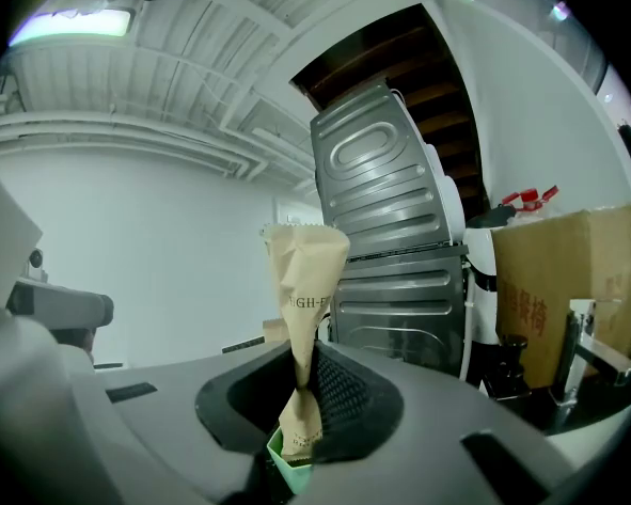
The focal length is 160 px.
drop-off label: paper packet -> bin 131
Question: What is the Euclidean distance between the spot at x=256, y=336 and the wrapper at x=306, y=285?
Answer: around 2.26 meters

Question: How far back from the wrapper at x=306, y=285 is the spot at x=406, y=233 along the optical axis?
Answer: around 0.43 meters

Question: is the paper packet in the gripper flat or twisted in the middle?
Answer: twisted in the middle

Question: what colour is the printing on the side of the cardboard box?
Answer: The printing on the box is red.

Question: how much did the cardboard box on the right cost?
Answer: can't tell from the photo

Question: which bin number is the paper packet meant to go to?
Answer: bin 131

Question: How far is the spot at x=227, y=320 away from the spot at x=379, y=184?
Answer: around 1.97 meters

